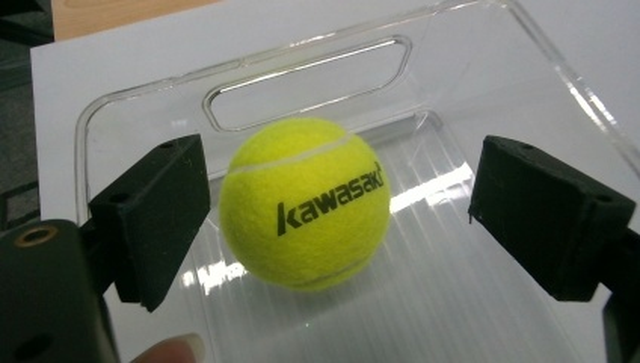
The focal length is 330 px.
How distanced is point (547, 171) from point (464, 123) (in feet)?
0.379

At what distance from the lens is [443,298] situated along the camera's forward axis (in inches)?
5.77

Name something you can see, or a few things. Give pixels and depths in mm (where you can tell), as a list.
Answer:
- tennis ball [304,201]: 103 mm
- clear tray [151,106]

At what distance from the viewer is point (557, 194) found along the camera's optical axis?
72mm

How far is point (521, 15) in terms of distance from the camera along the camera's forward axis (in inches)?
8.48

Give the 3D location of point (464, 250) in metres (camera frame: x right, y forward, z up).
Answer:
(0.068, 0.155, -0.032)

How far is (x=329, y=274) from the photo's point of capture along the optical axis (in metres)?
0.111

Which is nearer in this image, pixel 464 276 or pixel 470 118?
pixel 464 276

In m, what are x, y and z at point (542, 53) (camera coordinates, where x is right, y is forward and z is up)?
(0.139, 0.203, 0.080)

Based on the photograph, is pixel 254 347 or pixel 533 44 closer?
pixel 254 347

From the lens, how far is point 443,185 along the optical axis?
168 mm

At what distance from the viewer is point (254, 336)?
13.9 cm

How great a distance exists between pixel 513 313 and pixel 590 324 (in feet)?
0.113

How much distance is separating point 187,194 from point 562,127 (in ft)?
0.653

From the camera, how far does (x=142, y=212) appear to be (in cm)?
7.0

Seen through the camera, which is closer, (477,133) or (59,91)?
(477,133)

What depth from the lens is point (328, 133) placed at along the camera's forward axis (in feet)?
0.371

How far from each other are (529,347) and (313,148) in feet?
0.419
